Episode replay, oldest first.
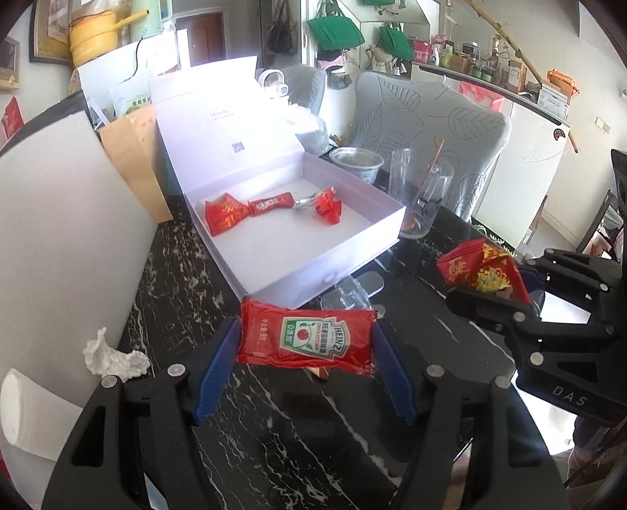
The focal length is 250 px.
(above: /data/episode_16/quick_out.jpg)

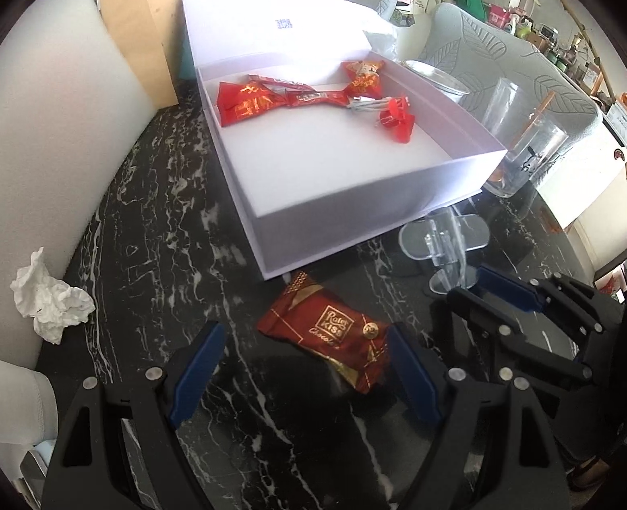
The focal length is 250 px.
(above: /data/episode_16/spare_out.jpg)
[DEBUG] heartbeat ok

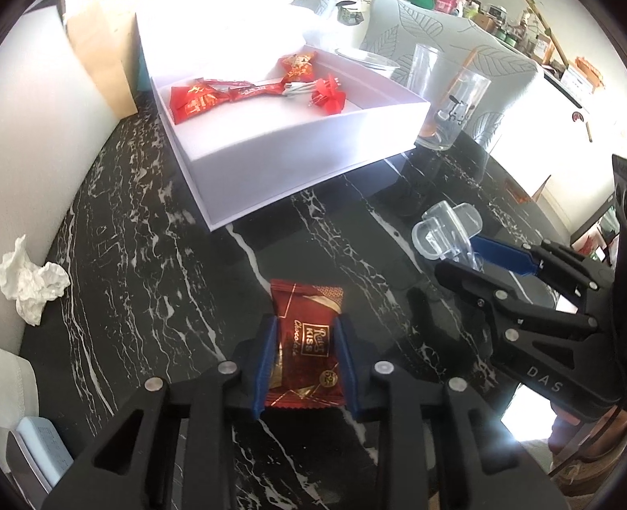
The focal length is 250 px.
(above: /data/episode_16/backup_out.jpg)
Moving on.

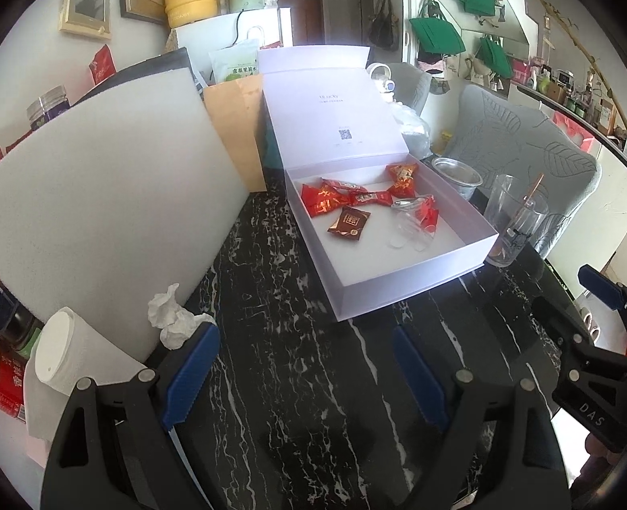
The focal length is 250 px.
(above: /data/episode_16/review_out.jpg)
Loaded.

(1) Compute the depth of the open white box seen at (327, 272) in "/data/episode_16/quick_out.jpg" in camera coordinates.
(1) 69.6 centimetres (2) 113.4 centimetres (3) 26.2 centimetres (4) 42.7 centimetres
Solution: 3
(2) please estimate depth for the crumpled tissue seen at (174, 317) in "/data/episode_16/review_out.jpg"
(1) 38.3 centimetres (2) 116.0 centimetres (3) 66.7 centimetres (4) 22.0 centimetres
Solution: 4
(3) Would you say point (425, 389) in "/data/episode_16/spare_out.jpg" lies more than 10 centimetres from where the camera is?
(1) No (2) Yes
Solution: 1
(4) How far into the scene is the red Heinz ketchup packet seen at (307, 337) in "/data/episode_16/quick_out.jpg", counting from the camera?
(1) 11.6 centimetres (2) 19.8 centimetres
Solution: 1
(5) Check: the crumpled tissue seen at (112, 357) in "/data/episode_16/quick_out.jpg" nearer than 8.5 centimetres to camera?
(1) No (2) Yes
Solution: 1
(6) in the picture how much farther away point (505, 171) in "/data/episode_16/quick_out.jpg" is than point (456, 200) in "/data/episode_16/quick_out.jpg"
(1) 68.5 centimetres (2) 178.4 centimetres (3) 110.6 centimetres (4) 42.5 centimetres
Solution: 1
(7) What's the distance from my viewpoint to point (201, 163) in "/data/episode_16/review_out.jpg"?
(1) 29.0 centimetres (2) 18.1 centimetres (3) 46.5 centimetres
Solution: 1
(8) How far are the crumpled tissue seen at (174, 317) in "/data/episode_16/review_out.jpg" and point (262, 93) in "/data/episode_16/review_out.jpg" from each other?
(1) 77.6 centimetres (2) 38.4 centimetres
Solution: 2
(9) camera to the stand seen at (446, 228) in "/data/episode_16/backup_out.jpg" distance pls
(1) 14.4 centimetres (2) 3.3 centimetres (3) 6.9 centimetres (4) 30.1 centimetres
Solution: 1
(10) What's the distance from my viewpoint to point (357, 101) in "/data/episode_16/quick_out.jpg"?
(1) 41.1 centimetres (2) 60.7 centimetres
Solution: 2
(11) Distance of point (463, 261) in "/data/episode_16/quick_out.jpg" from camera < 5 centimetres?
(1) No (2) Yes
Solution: 1
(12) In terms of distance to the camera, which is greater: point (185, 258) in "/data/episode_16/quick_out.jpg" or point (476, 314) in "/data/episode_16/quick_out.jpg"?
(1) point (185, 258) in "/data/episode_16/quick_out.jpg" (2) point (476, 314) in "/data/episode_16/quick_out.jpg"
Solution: 1
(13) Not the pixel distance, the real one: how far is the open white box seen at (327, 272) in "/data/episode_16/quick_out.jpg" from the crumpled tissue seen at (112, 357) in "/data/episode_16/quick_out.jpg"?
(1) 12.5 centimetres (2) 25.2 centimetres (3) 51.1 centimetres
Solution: 2
